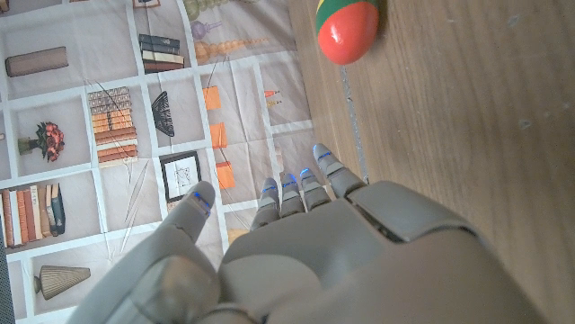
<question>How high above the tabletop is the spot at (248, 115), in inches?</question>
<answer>about 6 inches</answer>
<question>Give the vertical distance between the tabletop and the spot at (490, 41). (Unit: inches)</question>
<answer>about 0 inches</answer>
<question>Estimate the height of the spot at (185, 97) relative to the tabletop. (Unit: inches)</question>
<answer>about 12 inches</answer>
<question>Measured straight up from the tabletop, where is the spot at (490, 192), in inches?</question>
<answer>about 0 inches</answer>
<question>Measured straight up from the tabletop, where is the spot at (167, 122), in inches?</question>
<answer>about 14 inches</answer>
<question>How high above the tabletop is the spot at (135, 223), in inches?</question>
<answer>about 19 inches</answer>
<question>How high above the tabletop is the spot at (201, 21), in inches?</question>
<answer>about 9 inches</answer>
